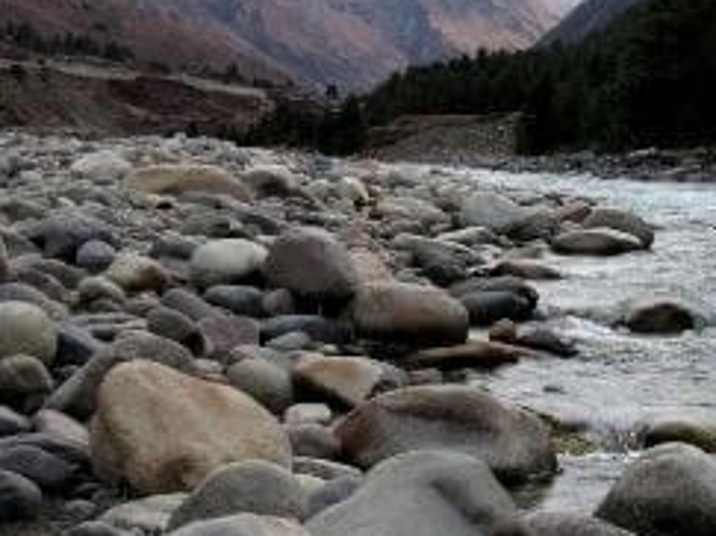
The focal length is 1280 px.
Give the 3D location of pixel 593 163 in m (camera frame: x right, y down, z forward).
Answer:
(10.03, -4.47, 53.96)

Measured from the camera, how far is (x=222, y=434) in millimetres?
6432

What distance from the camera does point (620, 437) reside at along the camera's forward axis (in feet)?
24.3

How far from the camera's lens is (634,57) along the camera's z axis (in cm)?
5886

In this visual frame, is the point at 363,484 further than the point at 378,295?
No

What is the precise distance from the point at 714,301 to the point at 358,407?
5.90m

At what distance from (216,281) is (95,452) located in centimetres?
507

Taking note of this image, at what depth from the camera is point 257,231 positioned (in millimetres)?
14309

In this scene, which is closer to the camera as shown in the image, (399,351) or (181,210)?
(399,351)

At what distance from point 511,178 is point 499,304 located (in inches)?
1321

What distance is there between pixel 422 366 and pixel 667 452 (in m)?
3.98

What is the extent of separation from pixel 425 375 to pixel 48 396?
9.20 feet

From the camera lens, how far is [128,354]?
300 inches

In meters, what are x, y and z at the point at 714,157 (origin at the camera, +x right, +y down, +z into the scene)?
(12.64, -3.92, 44.16)

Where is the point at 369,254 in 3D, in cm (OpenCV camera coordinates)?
(15, -14, 1347)

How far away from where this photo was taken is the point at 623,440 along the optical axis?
7345 millimetres

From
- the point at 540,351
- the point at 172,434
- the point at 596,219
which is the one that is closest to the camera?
the point at 172,434

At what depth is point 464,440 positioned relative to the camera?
22.0 feet

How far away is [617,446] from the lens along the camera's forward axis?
726 centimetres

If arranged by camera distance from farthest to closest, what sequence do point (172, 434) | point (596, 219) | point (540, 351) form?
point (596, 219) → point (540, 351) → point (172, 434)

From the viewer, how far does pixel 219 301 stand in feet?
35.2

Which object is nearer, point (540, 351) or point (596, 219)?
point (540, 351)

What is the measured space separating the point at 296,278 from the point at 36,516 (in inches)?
204
